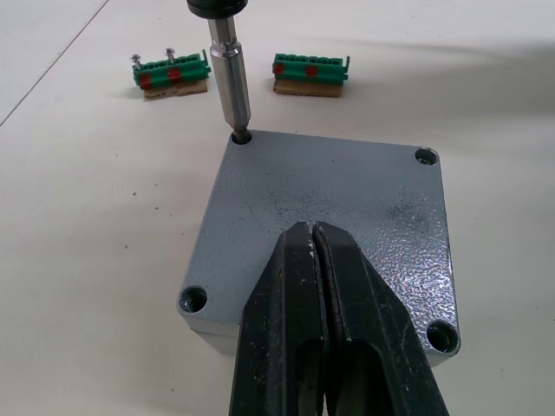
[request] What's the distance from my viewpoint to the surface at (59, 185) in centimetres? Reply in plain English.
[reply] The surface at (59, 185) is at a depth of 16.9 cm.
[request] Please report the distance between the lens and the surface at (175, 223). Report lengths in centimetres. Reply in plain English.
[reply] The depth of the surface at (175, 223) is 14.8 cm.
[request] In three-dimensional space, how far apart are the surface at (329, 68) and the surface at (290, 146) in centimetres? Reply in plain English.
[reply] The vector from the surface at (329, 68) to the surface at (290, 146) has a length of 9.6 cm.
[request] The surface at (329, 68) vs the surface at (258, 302): is the first one farther from the camera?
[reply] yes
[request] How much further from the lens than the surface at (250, 335) is the surface at (288, 79) in centimetres? Reply in plain English.
[reply] The front-to-back separation from the surface at (250, 335) back to the surface at (288, 79) is 14.6 cm.
